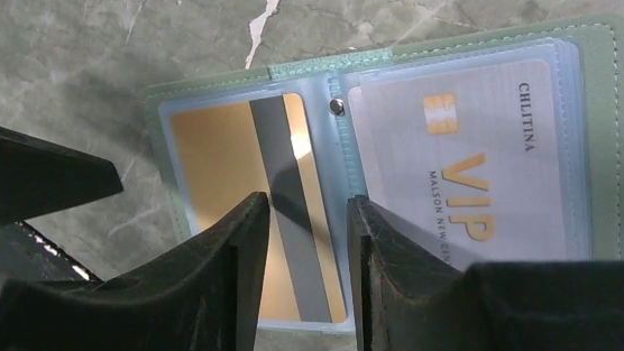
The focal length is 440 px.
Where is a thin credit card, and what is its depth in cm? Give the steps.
Pixel: (459, 144)
Endpoints: (366, 180), (558, 158)
Size in the image = √((558 - 366)² + (180 - 158)²) = 193 px
Actual size ≈ 5.7 cm
Distance from the camera = focal length × actual size / size in the image = 440 × 5.7 / 193 = 13.0 cm
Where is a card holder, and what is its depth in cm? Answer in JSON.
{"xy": [228, 121], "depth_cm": 16.4}
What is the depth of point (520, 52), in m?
0.12
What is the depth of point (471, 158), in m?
0.13
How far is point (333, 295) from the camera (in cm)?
16.9
